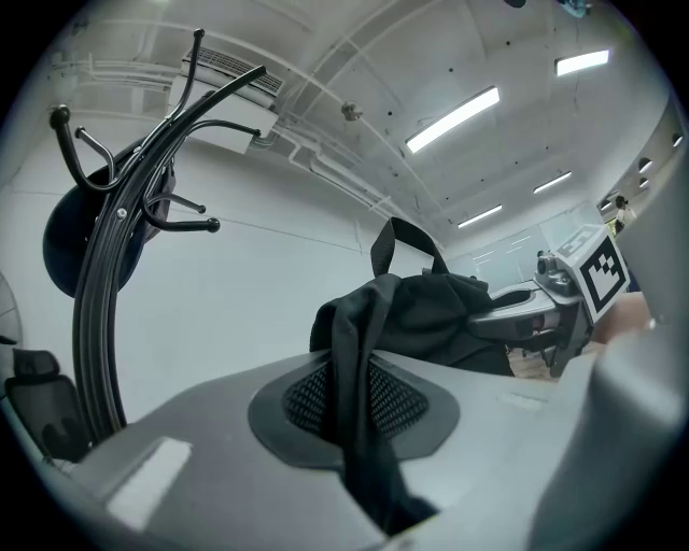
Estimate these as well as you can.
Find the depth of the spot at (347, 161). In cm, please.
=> 198.8 centimeters
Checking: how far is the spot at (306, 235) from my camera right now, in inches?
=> 65.8 inches
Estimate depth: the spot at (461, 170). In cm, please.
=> 266.7 centimeters
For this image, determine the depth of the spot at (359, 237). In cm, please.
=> 235.8 centimeters
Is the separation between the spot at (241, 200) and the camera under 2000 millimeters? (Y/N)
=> Y
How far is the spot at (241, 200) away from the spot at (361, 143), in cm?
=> 184.3 centimeters
